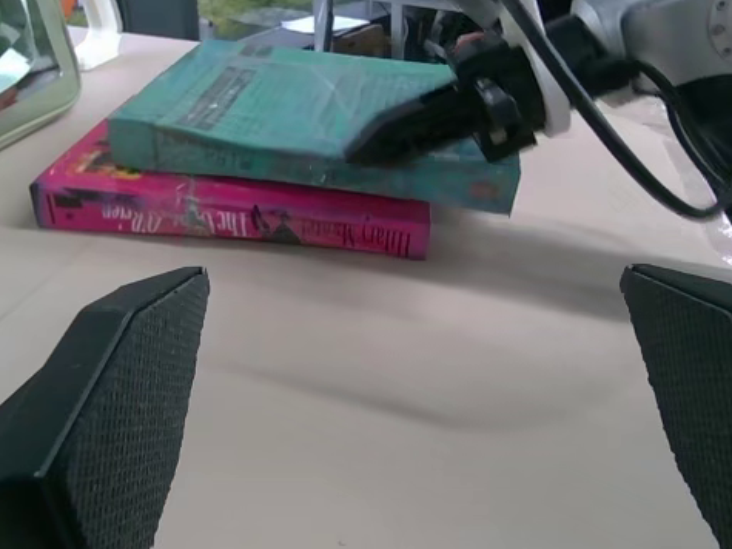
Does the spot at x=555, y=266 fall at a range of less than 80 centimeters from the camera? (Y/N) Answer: Y.
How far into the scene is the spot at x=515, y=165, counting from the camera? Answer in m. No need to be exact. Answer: 0.33 meters.
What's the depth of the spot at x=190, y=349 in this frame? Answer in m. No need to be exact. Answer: 0.10 meters.
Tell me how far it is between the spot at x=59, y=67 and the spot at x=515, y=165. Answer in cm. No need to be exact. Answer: 38 centimeters.
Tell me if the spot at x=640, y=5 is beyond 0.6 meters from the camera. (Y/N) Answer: N.
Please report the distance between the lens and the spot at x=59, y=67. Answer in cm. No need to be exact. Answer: 48 centimeters.
